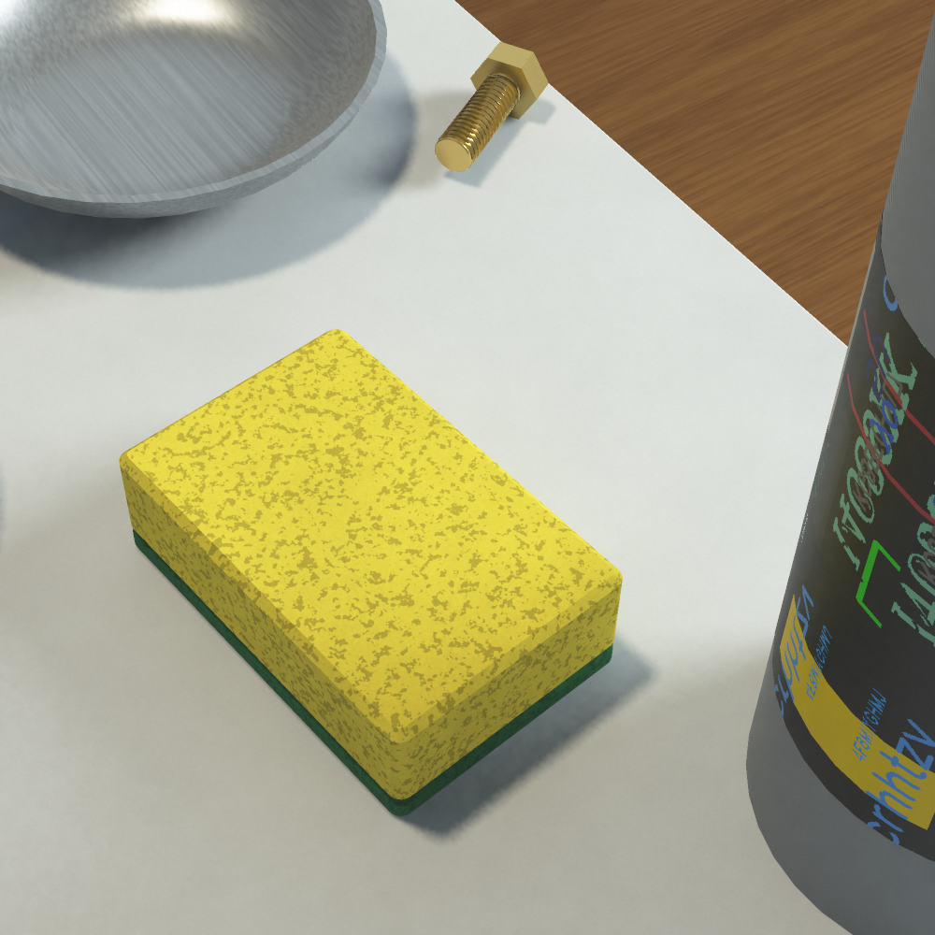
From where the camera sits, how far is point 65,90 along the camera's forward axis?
0.541 m

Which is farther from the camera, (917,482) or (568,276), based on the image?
(568,276)

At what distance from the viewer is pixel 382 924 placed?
1.237 ft

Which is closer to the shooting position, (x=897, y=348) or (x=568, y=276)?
(x=897, y=348)

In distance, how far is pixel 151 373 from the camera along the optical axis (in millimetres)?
475

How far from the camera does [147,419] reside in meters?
0.464

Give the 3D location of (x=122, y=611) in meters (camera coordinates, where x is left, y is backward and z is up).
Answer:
(0.080, -0.426, -0.033)

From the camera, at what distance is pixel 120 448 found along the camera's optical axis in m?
0.458

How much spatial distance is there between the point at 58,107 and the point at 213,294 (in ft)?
0.291

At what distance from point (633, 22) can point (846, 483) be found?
1481 millimetres

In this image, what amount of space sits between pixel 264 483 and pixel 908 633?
0.522ft

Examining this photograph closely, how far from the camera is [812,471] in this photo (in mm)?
457

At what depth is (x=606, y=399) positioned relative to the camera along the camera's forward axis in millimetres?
472

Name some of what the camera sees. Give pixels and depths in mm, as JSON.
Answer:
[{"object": "sponge", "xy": [372, 566], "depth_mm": 395}]

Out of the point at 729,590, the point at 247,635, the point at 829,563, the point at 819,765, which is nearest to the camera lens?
the point at 829,563

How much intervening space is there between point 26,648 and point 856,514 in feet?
0.666

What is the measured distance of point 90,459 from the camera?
1.495 ft

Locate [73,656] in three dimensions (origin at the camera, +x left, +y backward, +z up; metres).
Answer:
(0.090, -0.418, -0.043)
